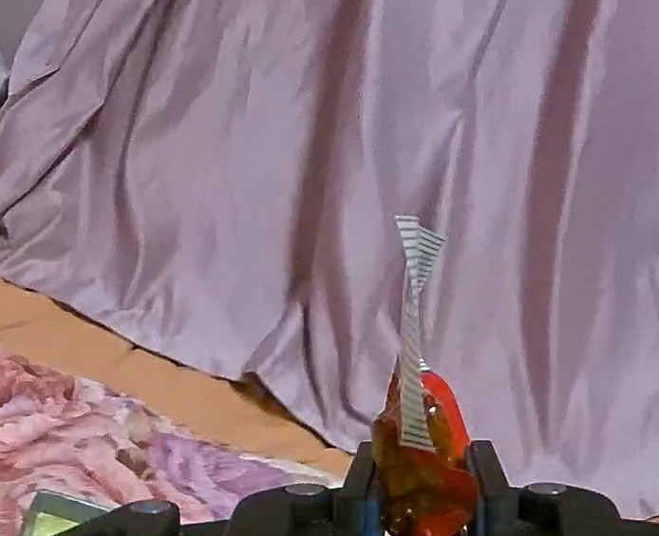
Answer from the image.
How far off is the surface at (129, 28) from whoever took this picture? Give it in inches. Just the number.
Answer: 34.5
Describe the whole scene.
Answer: A black gripper at the bottom of the view holds a shiny red and amber item with a pale striped strip sticking up. Behind it hangs a pinkish-purple satiny fabric with deep folds. At the lower left are a floral-patterned surface, an orange-tan strip and the corner of a greenish container.
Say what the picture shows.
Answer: The picture shows a dark gripper grasping a glossy red and amber item with a striped strip on it, with draped mauve fabric behind.
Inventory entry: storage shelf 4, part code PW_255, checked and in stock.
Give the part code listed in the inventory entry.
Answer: The part code is PW_255.
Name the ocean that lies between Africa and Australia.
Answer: The Indian Ocean lies between Africa and Australia.
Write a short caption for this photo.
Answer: A robotic gripper holds a shiny red and amber item in front of a mauve curtain.
